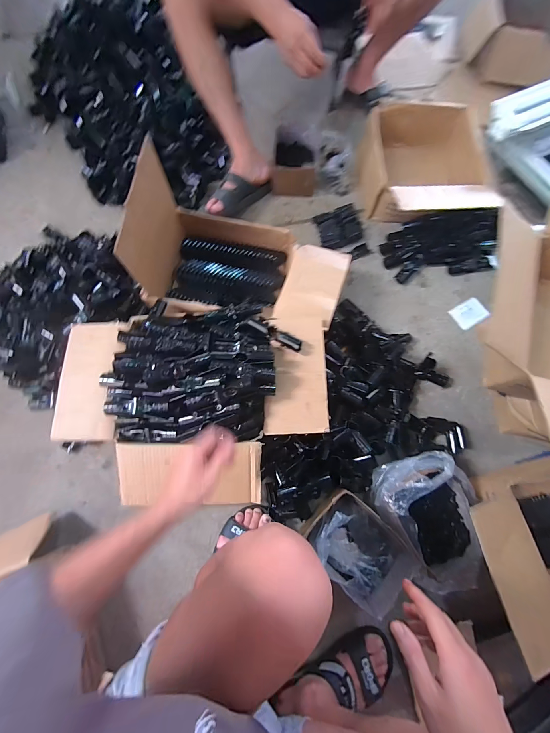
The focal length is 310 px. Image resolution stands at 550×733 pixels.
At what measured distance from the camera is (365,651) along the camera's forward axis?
1.999 ft

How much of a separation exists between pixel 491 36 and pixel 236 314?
135.4 cm

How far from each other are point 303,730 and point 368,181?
121.9 cm

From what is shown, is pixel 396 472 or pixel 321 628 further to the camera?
pixel 396 472

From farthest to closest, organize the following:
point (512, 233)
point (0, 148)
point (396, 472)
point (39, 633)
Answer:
1. point (0, 148)
2. point (396, 472)
3. point (512, 233)
4. point (39, 633)

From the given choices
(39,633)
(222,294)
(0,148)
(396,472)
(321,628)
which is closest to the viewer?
(39,633)

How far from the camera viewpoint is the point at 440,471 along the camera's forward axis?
0.650m

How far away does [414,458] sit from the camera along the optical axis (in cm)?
69.3

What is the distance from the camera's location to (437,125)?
0.946 metres

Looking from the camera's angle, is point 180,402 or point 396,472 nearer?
point 180,402

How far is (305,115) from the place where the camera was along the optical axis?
1.099 m

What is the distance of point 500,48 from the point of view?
3.412 feet

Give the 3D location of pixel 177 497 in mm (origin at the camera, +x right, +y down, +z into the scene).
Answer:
(-141, 189, 440)

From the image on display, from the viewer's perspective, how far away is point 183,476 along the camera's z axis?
0.450m

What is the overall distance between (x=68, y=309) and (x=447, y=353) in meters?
1.003

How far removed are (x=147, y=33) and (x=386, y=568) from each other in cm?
179.6

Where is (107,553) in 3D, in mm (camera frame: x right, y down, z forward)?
(-207, 232, 379)

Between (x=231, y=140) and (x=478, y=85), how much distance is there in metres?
0.959

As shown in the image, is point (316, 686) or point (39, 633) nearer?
point (39, 633)

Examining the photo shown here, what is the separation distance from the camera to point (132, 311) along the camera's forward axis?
805 millimetres

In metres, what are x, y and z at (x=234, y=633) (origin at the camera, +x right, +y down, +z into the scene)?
(-0.043, 0.283, 0.324)

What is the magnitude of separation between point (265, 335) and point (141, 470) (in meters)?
0.385

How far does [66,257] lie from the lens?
85.8cm
